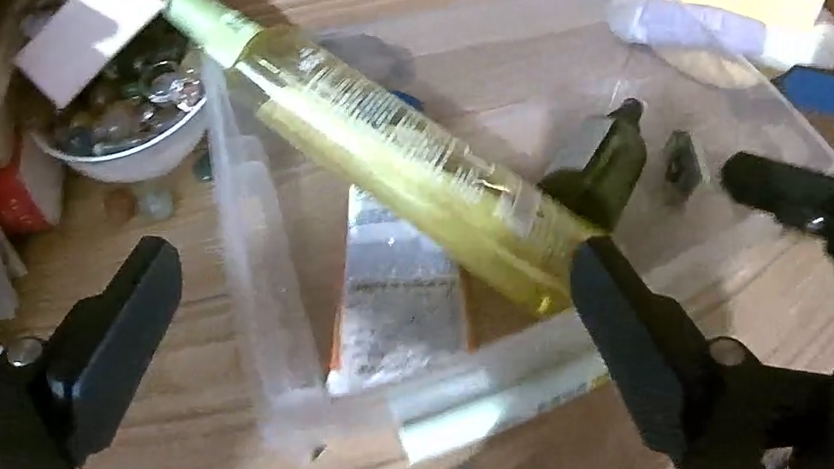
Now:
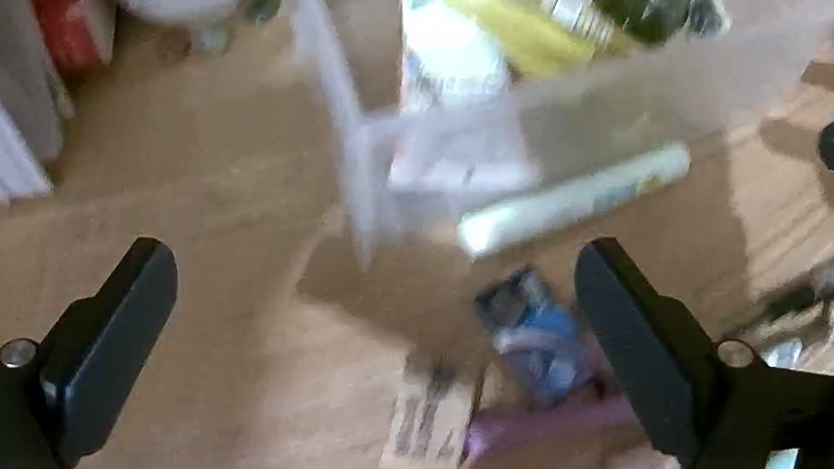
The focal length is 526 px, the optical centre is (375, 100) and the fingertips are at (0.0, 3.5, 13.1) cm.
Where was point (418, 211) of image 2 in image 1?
[358, 415]
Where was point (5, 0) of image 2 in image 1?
out of view
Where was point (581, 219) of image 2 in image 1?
[523, 422]
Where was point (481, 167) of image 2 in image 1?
[422, 371]
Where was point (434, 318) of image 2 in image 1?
out of view
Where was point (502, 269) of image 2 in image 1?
out of view
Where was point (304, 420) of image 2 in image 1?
out of view
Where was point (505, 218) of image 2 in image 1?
[444, 427]
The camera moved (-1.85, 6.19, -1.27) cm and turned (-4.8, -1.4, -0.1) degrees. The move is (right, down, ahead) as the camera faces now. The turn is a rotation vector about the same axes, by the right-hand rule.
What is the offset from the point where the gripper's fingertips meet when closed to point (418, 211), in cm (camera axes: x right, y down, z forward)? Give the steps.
In image 1: (358, 415)
Lens distortion: too large to triangulate
Estimated depth ≈ 17.7 cm
Right of the camera = (x - centre x) * depth / focal length = (418 - 375) * 17.7 / 526 = 1.4 cm
Down from the camera = (y - centre y) * depth / focal length = (211 - 100) * 17.7 / 526 = 3.7 cm
Offset = (right, down, depth) - fingertips = (1.4, 3.7, 17.7) - (0.0, 3.5, 13.1) = (1.4, 0.2, 4.6) cm
Between the fingers? no
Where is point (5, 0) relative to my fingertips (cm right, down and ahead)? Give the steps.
In image 1: out of view, so can't triangulate
Estimated depth ≈ 18.0 cm
Right of the camera ≈ -15.7 cm
Down from the camera ≈ -4.2 cm
Offset = (right, down, depth) - fingertips = (-15.7, -4.2, 18.0) - (0.0, 3.5, 13.1) = (-15.7, -7.7, 4.9) cm
Between the fingers? no
